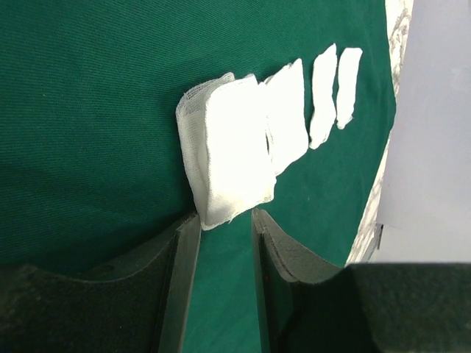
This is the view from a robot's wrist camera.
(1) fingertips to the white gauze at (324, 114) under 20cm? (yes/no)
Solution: Yes
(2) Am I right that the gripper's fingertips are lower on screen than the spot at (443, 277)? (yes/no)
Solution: No
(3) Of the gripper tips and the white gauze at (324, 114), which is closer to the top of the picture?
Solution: The white gauze at (324, 114)
